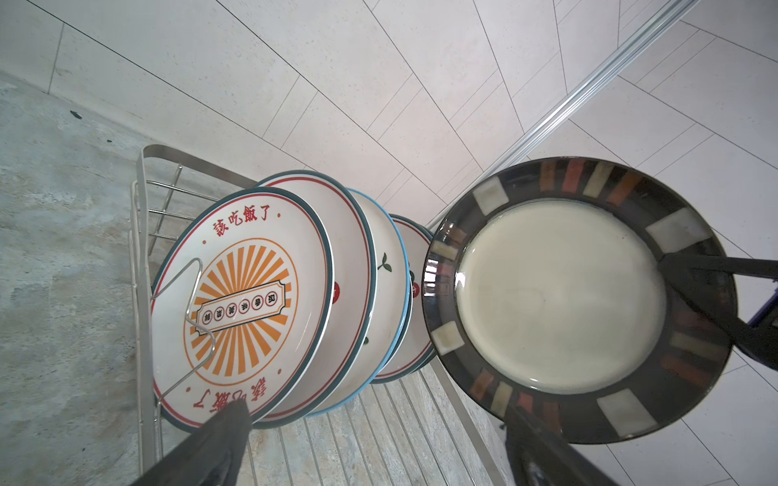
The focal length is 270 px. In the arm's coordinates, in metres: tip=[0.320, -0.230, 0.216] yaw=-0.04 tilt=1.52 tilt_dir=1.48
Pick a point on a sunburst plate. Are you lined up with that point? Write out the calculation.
Sunburst plate: pixel (240, 303)
Spot straight below the gripper: below the picture
Error right in the picture: about -0.045 m
Error up in the picture: about 0.119 m
Picture right, in the arm's axes = (cos(yaw), sin(yaw)) = (cos(-0.04), sin(-0.04)) = (0.999, -0.040)
Picture up, in the arm's axes = (-sin(yaw), cos(yaw)) = (0.040, 0.999)
Move = error right * picture right + error up * picture up = -0.045 * (0.999, -0.040) + 0.119 * (0.040, 0.999) = (-0.040, 0.121) m
Goal = tip + move = (0.320, -0.230) + (-0.040, 0.121) = (0.280, -0.109) m
Distance to move = sqrt((-0.040)^2 + 0.121^2) = 0.127 m
Lined up (within 0.02 m)? 0.127 >= 0.02, so no
